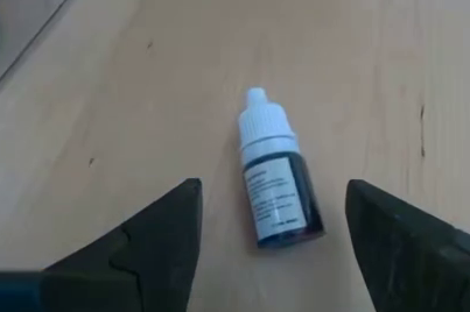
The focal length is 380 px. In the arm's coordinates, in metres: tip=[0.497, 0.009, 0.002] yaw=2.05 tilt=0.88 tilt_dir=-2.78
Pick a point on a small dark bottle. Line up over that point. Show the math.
Small dark bottle: pixel (278, 188)
Where the gripper would land: (276, 207)
Gap right in the image: about -0.001 m
Gap up in the image: about 0.002 m
Image right, in the arm's axes = (cos(yaw), sin(yaw)) = (cos(2.05), sin(2.05)) = (-0.461, 0.887)
Image up, in the arm's axes = (-sin(yaw), cos(yaw)) = (-0.887, -0.461)
Move = gap right * image right + gap up * image up = -0.001 * (-0.461, 0.887) + 0.002 * (-0.887, -0.461) = (-0.001, -0.002) m
Goal = tip + move = (0.497, 0.009) + (-0.001, -0.002) = (0.496, 0.007) m
Distance to move = sqrt((-0.001)^2 + (-0.002)^2) = 0.002 m
Lined up before the move (within 0.02 m)? 0.002 < 0.02, so yes
